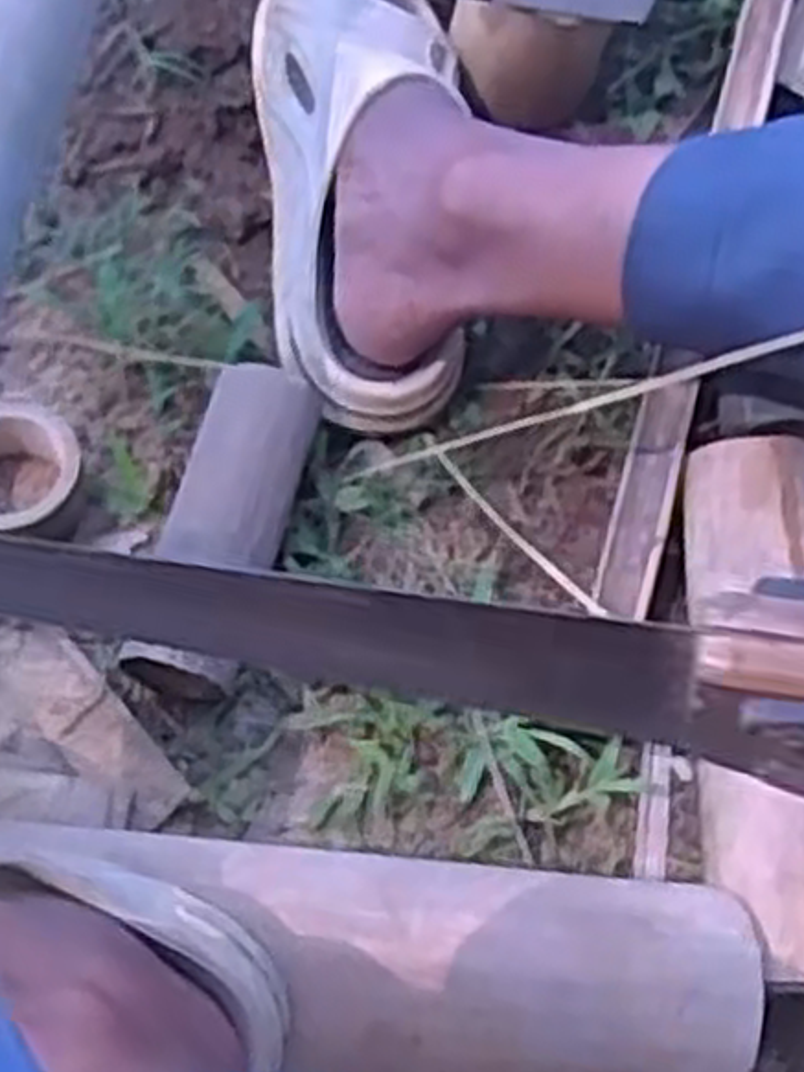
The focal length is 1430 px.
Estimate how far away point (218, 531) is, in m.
0.621
